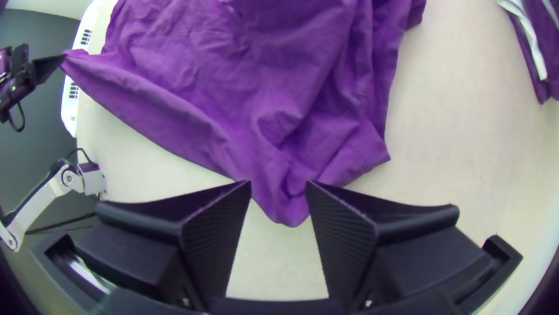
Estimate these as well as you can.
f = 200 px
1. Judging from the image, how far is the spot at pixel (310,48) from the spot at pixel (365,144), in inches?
roughly 3.1 in
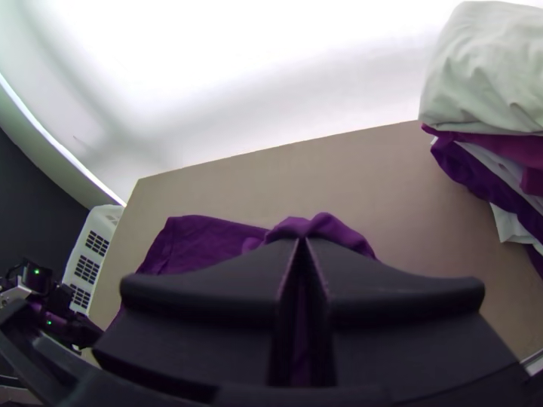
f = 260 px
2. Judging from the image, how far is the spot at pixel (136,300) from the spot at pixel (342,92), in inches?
roughly 20.0 in
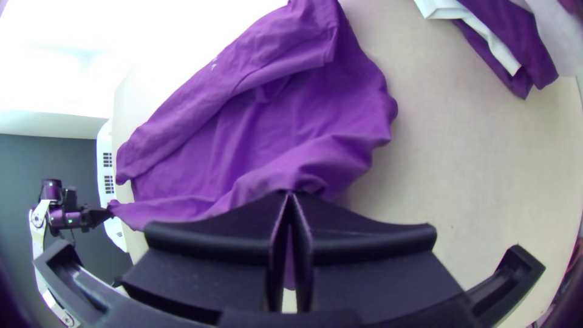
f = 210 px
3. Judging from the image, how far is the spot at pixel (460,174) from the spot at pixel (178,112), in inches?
roughly 15.1 in
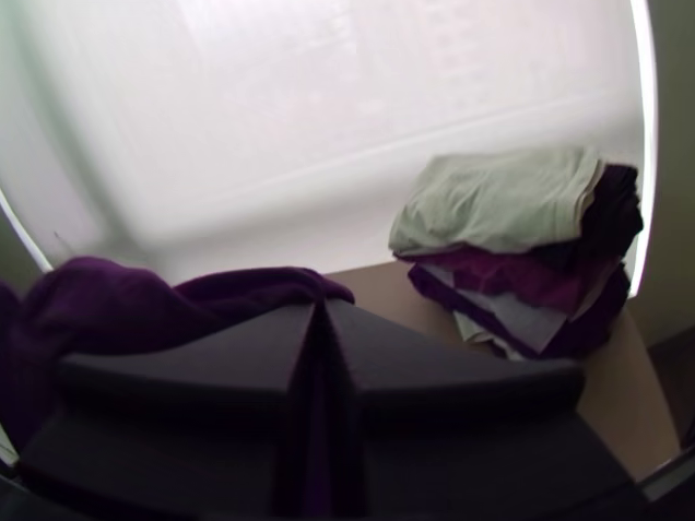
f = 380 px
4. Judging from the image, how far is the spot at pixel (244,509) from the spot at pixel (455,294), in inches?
roughly 20.9 in
